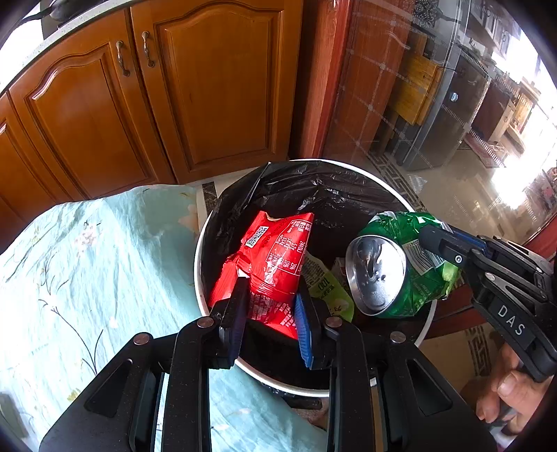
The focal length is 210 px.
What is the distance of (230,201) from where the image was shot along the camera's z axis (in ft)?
0.567

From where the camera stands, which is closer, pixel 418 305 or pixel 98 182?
pixel 418 305

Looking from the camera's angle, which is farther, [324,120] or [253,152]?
[253,152]

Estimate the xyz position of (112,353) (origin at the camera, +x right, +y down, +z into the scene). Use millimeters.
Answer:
(-137, 111, 128)

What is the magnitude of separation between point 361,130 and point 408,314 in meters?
0.496

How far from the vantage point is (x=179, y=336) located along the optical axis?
0.218 ft

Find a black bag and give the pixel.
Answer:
(313, 194)

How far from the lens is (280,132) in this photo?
0.738 metres

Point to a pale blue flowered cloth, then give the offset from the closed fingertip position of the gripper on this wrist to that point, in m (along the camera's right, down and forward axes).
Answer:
(87, 271), offset (-0.192, 0.012, 0.035)

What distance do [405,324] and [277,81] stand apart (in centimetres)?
68.5

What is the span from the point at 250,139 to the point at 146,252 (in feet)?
2.160

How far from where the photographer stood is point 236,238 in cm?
18.4

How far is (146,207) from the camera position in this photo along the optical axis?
0.219 meters

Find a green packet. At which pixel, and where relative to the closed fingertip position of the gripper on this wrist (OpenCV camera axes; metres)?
(327, 288), offset (0.069, 0.035, 0.103)

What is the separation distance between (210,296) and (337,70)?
59.6 cm

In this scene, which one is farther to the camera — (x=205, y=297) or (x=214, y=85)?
(x=214, y=85)

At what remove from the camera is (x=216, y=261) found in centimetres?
15.8

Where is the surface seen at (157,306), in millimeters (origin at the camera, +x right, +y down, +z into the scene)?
(-92, 65, 155)

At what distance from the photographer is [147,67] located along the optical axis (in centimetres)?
38.0

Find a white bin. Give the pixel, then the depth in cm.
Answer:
(197, 256), 15.1 cm

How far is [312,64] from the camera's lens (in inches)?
21.06

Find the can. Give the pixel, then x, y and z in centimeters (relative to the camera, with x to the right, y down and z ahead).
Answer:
(393,267), at (6.9, 2.2, 10.3)

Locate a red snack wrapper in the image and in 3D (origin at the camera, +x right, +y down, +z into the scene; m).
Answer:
(274, 253), at (0.003, 0.012, 0.104)
